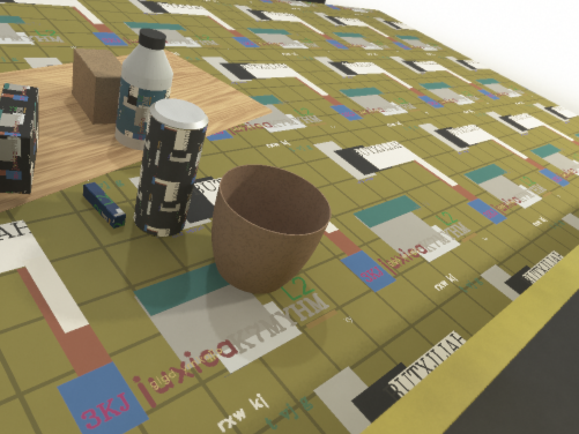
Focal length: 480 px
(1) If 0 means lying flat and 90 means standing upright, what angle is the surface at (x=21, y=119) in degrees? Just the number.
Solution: 0
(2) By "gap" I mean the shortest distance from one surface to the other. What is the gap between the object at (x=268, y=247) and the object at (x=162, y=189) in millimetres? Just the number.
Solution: 29
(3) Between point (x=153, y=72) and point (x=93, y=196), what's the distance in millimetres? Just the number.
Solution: 165
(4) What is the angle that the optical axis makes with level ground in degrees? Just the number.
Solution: 34
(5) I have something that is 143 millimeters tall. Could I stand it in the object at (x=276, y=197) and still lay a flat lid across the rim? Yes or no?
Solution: No.
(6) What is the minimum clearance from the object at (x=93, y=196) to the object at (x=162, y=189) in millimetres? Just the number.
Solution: 9
